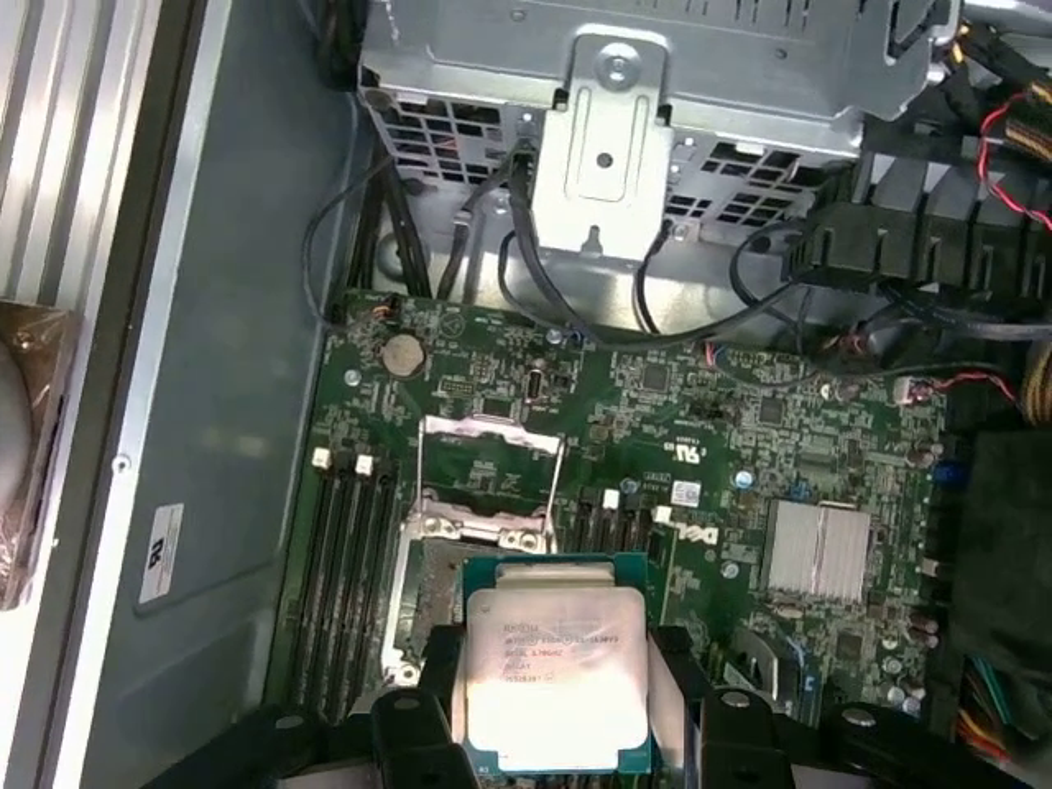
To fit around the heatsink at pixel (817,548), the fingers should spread 4.5cm.
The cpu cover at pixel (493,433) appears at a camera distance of 31.7cm.
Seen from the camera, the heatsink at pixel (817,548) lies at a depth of 30.3cm.
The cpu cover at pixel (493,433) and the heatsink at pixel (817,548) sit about 16.1cm from each other.
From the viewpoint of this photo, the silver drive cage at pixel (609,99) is 24.3cm away.
